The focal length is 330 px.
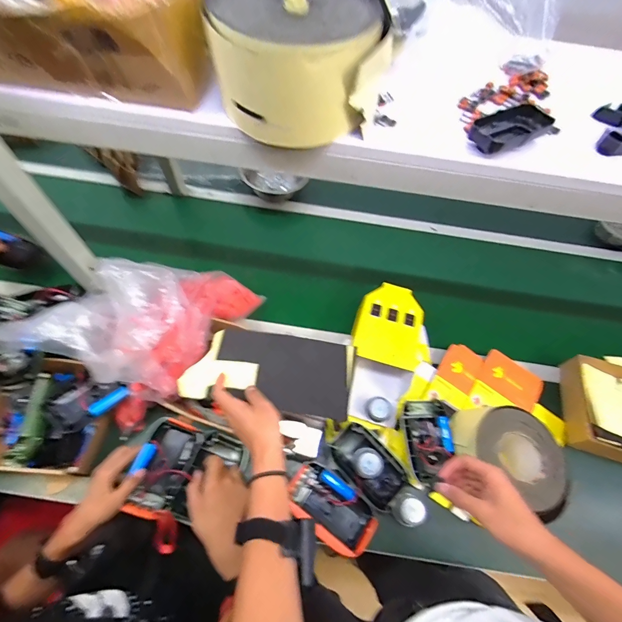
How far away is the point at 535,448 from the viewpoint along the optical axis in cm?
60.5

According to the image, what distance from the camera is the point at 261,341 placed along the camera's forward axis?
0.639 m

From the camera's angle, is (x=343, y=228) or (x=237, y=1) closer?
(x=237, y=1)

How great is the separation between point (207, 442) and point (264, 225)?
72.2 cm

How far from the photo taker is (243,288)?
79.8 cm

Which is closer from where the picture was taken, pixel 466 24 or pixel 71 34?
pixel 71 34

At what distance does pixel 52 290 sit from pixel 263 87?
718 mm

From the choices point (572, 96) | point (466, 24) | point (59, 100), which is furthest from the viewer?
point (572, 96)

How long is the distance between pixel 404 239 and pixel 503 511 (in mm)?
797

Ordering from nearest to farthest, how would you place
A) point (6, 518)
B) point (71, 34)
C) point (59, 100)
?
point (71, 34)
point (59, 100)
point (6, 518)

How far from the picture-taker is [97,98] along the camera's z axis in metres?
0.405

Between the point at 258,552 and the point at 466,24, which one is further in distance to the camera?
the point at 466,24

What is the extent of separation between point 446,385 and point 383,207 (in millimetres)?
575

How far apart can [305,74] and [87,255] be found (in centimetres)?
57.0

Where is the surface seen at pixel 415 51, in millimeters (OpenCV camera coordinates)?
(166, -411, 518)

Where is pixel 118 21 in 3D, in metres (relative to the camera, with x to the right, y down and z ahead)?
(-0.190, -0.285, 0.322)

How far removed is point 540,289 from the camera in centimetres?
111.1

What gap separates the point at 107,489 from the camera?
22.41 inches

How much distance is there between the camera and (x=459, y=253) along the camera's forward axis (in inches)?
41.34

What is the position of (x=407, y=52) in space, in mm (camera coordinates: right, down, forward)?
(152, -408, 517)

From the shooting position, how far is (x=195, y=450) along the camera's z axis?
66.0cm

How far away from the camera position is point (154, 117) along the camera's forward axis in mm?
420

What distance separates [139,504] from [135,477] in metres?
0.047
